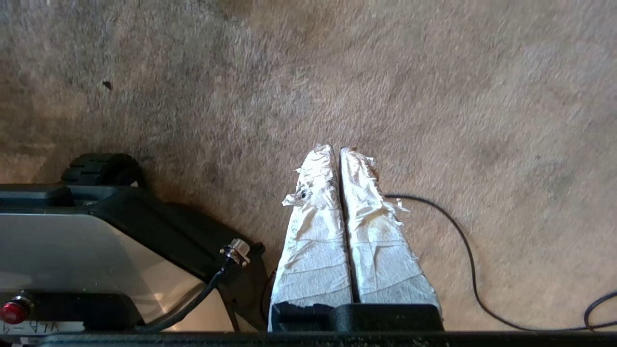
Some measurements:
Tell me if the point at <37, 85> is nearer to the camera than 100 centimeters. Yes.
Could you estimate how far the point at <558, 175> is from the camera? That's 56.8 centimeters.
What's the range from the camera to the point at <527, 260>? I'd say 62.9 centimeters.
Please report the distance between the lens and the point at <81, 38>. I'd say 50.0 centimeters.
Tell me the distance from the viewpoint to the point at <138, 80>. Its depth is about 52.0 centimeters.
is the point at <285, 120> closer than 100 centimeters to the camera Yes.
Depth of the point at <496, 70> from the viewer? 50.6 centimeters from the camera.
